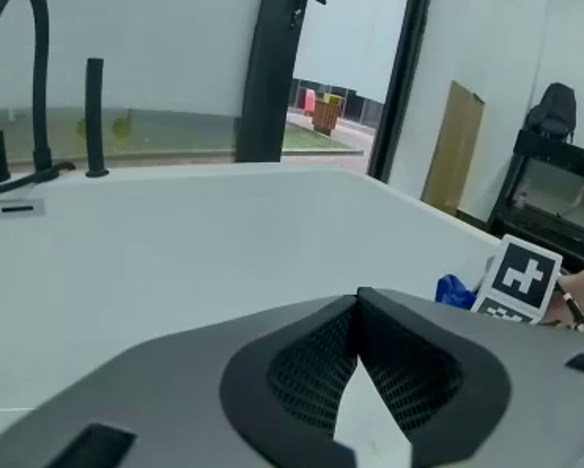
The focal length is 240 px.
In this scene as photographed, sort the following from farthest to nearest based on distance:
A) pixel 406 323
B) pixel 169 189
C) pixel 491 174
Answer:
1. pixel 491 174
2. pixel 169 189
3. pixel 406 323

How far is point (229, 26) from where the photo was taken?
0.65 meters

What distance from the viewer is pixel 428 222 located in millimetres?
397

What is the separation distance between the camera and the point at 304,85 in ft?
3.12

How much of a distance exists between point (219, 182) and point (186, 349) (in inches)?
15.80

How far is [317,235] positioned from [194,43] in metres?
0.75

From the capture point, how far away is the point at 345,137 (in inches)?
47.73

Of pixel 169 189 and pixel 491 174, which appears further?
pixel 491 174

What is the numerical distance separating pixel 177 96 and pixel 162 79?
75 millimetres

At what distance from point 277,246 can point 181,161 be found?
0.58 meters

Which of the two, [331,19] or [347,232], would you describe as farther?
[331,19]

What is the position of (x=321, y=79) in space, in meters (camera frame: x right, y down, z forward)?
(0.104, -0.668, 0.897)

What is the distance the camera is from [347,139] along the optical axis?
1226 mm

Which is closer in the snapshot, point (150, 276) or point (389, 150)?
point (150, 276)

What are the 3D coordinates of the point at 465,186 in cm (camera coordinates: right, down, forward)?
(127.7, -31.1, 144.4)

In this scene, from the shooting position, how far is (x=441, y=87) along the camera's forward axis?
924mm

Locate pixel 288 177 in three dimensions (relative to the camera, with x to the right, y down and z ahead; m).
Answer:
(-0.009, -0.119, 0.504)

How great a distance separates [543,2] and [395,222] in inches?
77.78

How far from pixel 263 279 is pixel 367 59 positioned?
1.10 metres

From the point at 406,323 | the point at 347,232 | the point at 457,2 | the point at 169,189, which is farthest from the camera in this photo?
the point at 457,2

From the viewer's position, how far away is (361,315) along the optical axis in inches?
4.10

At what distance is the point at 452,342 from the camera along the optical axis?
2.46 inches

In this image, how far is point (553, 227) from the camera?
90.6 cm
